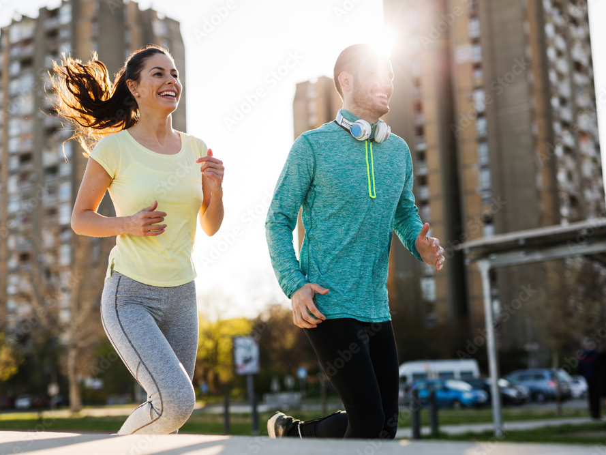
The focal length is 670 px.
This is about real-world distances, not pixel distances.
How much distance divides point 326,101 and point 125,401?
38.7 m

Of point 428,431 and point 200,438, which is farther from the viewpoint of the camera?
point 428,431

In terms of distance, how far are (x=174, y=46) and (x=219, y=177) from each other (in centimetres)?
6593

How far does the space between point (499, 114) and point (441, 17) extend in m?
11.7

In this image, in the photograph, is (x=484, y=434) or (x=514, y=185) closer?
(x=484, y=434)

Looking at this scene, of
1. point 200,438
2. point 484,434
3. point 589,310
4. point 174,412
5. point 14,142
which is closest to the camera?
point 200,438

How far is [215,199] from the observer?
3492 millimetres

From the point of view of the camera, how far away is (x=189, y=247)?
3398 millimetres

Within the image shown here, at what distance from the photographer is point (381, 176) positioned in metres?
3.18

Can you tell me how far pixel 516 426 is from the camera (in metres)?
15.5

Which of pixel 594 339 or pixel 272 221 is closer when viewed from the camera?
pixel 272 221

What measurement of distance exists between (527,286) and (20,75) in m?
53.7

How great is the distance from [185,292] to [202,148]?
87 cm

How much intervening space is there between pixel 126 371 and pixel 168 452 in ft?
165

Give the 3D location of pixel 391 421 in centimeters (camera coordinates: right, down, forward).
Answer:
(39, 85, 295)

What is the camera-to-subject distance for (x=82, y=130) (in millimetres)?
4015

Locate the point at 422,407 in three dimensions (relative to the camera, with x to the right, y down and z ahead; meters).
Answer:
(4.54, 6.81, 25.55)

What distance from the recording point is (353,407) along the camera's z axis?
109 inches

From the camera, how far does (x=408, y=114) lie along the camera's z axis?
61.8 m

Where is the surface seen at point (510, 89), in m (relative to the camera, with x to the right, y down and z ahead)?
(17.01, -11.30, 55.42)

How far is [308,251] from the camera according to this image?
3.04 metres

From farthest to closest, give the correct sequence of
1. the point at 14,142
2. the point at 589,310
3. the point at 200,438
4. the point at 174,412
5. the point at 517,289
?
the point at 14,142 > the point at 517,289 > the point at 589,310 > the point at 174,412 > the point at 200,438

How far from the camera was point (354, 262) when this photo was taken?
9.66 feet
